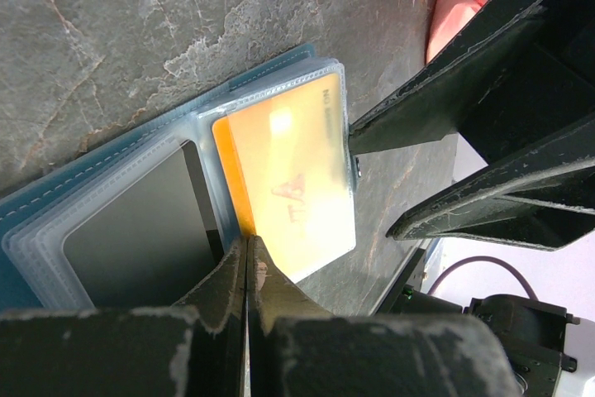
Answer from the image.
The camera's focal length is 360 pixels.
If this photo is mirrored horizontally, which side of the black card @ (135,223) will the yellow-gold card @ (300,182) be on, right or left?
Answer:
Left
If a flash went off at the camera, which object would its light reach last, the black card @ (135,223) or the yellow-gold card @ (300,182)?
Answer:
The yellow-gold card
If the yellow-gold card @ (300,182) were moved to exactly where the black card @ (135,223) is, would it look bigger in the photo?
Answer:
Yes
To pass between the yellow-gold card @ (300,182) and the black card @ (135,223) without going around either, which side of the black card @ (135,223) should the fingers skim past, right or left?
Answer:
Right
